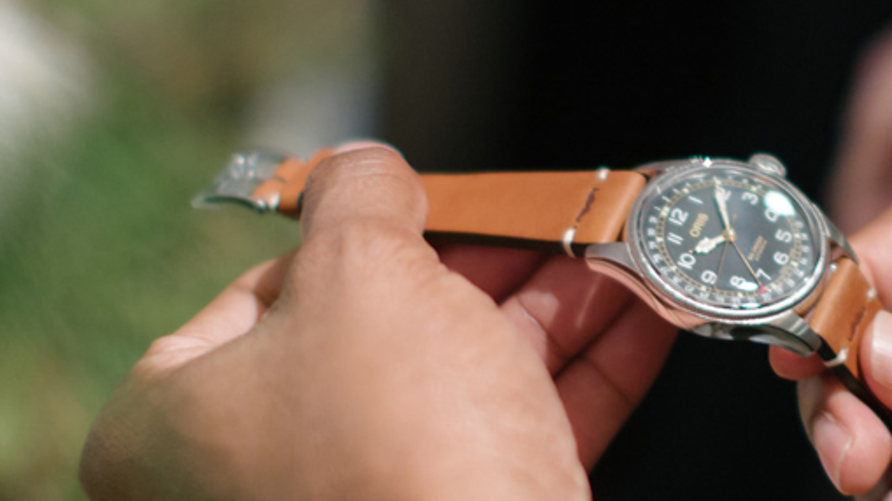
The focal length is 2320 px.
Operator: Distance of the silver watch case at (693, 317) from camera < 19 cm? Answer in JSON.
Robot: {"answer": false}
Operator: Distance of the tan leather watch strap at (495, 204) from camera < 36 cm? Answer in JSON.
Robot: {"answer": false}
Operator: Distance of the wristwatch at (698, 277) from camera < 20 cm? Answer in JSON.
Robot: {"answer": false}
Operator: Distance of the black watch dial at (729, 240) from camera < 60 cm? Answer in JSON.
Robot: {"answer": true}
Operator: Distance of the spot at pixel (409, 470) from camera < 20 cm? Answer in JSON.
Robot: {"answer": false}
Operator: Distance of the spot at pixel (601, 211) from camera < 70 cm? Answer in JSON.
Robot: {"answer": true}
